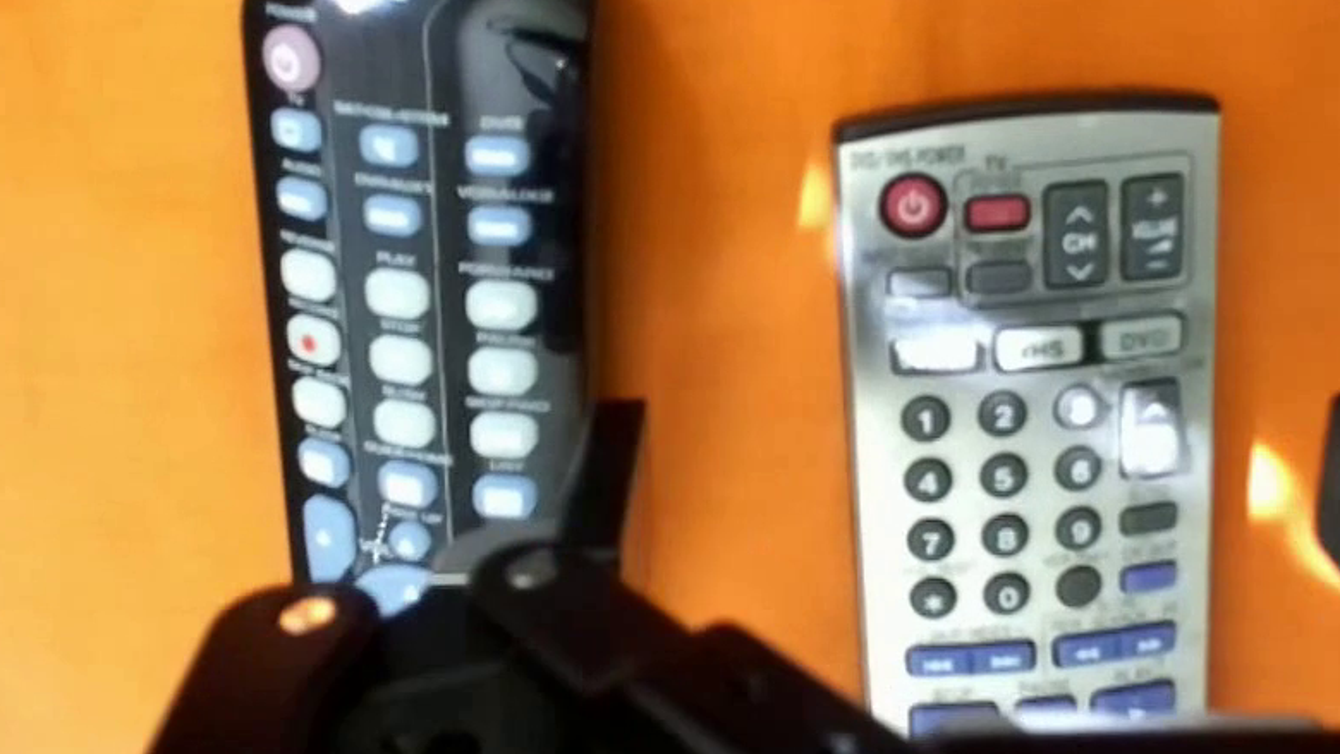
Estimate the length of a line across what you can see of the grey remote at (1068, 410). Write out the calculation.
Real span ≈ 5.0 cm
Opposite edges: (849, 421), (1211, 404)
Span in the image = √((1211 - 849)² + (421 - 404)²) = 362 px
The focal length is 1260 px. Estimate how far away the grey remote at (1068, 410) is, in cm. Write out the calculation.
Depth = focal length × real span / span in the image = 1260 × 5.0 / 362 = 17.4 cm
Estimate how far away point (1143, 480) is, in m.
0.175
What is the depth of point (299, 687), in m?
0.098
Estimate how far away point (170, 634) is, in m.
0.218
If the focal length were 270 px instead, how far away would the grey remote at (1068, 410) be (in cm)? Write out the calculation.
Depth = focal length × real span / span in the image = 270 × 5.0 / 362 = 3.7 cm
